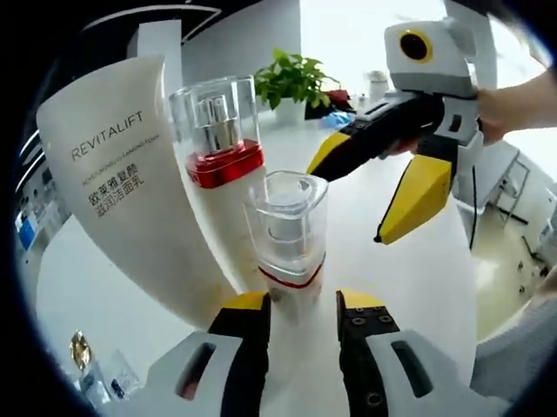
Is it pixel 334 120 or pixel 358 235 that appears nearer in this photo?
pixel 358 235

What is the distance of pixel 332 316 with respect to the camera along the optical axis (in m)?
0.137

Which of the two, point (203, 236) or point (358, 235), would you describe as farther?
point (358, 235)

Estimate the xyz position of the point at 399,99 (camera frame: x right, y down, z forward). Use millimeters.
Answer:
(83, -93, 111)

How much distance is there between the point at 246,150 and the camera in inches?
3.28

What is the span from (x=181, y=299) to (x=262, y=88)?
0.817m

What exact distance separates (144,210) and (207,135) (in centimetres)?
4.3

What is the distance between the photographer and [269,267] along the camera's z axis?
80 mm

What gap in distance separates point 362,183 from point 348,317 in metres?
0.270

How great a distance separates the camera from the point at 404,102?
0.105m

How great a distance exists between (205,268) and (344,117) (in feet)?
2.419

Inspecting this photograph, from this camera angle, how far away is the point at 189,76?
6.278ft

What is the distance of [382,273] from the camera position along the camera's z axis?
168mm

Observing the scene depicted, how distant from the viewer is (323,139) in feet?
1.765

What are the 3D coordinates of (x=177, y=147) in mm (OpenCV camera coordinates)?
(-50, -28, 62)

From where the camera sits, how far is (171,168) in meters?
0.060

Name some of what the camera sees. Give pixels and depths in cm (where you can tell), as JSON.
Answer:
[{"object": "white REVITALIFT tube", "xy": [130, 191]}, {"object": "potted plant", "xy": [291, 82], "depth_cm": 61.6}]

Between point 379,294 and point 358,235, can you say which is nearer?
point 379,294
